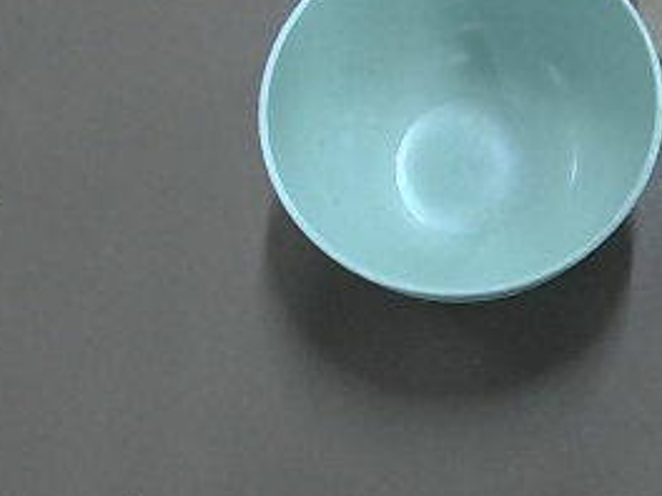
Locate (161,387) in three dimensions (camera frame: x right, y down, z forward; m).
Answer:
(-0.061, 0.051, 0.426)

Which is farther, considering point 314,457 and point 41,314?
point 41,314

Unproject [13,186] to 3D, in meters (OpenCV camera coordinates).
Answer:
(-0.121, -0.023, 0.461)

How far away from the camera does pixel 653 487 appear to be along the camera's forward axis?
0.39 m

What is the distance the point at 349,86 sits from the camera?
419mm

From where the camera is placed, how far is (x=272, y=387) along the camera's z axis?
420 millimetres

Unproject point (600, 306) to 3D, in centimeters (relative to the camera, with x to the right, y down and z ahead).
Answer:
(9.7, 2.1, 41.0)

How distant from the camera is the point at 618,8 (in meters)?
0.38

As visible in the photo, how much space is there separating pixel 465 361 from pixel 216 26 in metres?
0.17

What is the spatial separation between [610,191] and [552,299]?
0.05 m

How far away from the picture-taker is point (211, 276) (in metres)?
0.44

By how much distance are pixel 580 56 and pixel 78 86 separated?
7.76 inches

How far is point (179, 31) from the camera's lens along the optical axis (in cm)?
47.2

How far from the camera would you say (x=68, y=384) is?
0.43m

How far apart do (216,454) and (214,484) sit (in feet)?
0.04

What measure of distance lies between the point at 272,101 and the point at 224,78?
75 mm

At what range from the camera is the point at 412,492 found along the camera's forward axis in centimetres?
40.0

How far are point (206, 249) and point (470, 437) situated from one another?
122mm

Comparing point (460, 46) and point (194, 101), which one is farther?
point (194, 101)

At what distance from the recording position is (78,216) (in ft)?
1.49
